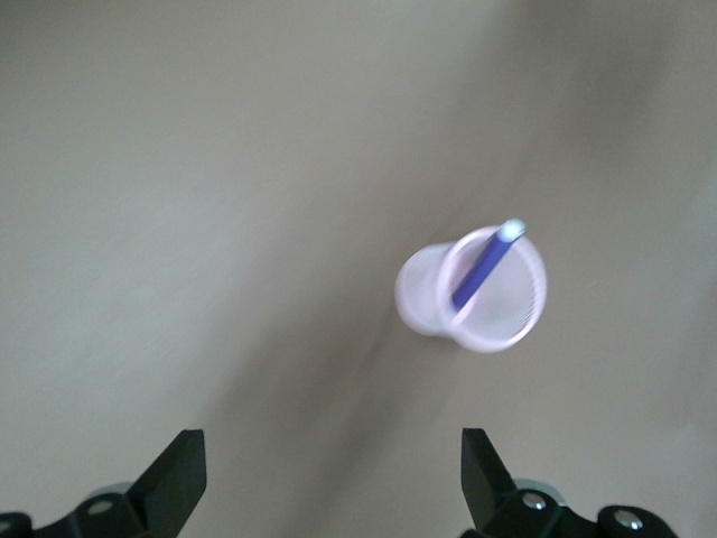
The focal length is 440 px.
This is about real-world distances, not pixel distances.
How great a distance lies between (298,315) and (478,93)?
0.29 m

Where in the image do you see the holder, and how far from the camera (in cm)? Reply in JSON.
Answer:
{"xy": [472, 293], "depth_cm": 35.2}

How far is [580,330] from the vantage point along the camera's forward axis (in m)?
0.47

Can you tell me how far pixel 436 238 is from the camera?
0.42 meters

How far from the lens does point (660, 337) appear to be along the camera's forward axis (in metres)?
0.50

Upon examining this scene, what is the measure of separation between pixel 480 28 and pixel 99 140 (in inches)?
14.78

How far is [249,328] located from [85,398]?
131mm

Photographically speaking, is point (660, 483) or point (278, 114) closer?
point (278, 114)

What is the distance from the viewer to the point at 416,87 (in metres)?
0.42

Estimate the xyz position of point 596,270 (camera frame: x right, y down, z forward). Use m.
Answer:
(0.258, -0.004, 0.474)

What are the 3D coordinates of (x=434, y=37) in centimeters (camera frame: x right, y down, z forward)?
(7.2, -23.4, 42.8)

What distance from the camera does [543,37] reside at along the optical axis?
18.38 inches

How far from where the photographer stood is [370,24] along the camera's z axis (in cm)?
40.9

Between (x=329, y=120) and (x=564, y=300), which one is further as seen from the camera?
(x=564, y=300)

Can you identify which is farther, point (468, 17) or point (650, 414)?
point (650, 414)

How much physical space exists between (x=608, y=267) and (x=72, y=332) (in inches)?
20.47

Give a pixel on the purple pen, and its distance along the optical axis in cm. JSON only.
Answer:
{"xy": [482, 272], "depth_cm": 33.8}

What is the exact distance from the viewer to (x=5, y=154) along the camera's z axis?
320 millimetres

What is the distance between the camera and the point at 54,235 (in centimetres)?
32.7
